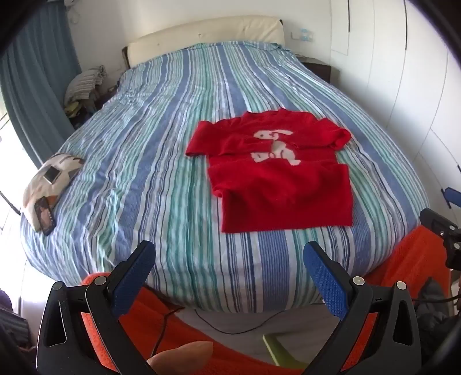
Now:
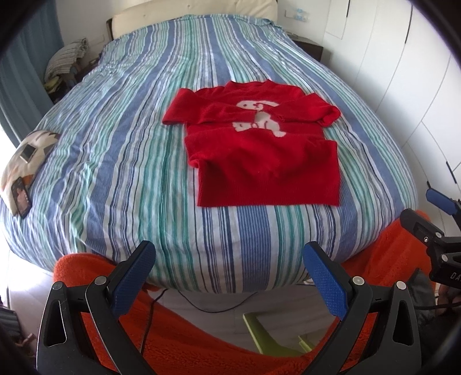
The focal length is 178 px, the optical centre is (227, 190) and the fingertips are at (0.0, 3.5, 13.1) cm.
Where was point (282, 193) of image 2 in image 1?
[299, 217]
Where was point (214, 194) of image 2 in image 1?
[236, 221]
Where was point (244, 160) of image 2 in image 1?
[264, 189]
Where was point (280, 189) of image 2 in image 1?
[297, 214]
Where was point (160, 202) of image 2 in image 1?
[187, 228]
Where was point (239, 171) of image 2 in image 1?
[259, 199]
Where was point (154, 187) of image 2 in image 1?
[180, 215]
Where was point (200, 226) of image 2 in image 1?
[225, 250]
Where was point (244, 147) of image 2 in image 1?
[263, 177]
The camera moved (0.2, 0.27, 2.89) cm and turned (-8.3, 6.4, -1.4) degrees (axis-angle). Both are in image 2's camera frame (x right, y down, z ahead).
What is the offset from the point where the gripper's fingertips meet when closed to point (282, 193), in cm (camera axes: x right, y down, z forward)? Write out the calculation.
Match in image 1: (299, 217)
Lens distortion: small
Corrected for the turn = (299, 217) rotated by (8.3, -6.4, 1.4) degrees = (276, 192)
Parallax in x = 276 - 282 = -6 px, too small to triangulate
Depth by eye: about 28.5 cm
Right of the camera: about 9.0 cm
Down from the camera: about 0.4 cm
From the fingertips = (right, down, depth) - fingertips = (9.0, 0.4, 28.5) - (0.0, 3.5, 13.1) = (9.0, -3.1, 15.4) cm
If I closed now, would that point be between the fingertips? no
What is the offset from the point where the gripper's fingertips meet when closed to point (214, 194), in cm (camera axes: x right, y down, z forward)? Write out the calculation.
Match in image 1: (236, 221)
Lens distortion: small
Corrected for the turn = (236, 221) rotated by (8.3, -6.4, 1.4) degrees = (216, 195)
Parallax in x = 216 - 214 = 2 px, too small to triangulate
Depth by eye: about 28.8 cm
Right of the camera = (x - centre x) * depth / focal length = (214 - 227) * 28.8 / 178 = -2.1 cm
Down from the camera = (y - centre y) * depth / focal length = (194 - 190) * 28.8 / 178 = 0.6 cm
From the fingertips = (right, down, depth) - fingertips = (-2.1, 0.6, 28.8) - (0.0, 3.5, 13.1) = (-2.1, -2.9, 15.7) cm
If I closed now, would that point be between the fingertips? no
